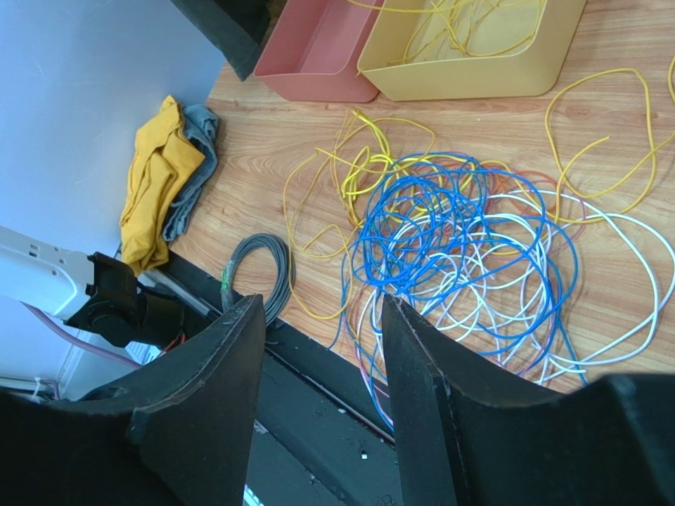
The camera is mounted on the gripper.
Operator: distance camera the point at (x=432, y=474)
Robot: ~7.8 centimeters
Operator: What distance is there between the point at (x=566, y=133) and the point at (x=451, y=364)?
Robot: ~33.5 centimeters
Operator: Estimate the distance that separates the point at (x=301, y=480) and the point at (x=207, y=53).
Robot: ~76.2 centimeters
